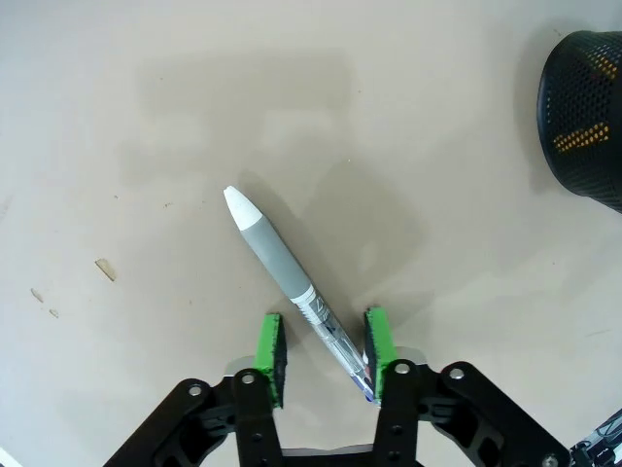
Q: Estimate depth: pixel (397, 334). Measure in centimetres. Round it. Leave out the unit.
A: 16
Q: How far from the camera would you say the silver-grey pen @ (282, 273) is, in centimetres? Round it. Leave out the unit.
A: 14
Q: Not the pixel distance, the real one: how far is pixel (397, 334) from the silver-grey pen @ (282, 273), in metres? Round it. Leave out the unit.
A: 0.07
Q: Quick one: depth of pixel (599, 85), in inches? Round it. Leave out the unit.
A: 3
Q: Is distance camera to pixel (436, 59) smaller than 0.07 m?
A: No.
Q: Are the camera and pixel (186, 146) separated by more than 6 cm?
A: Yes.
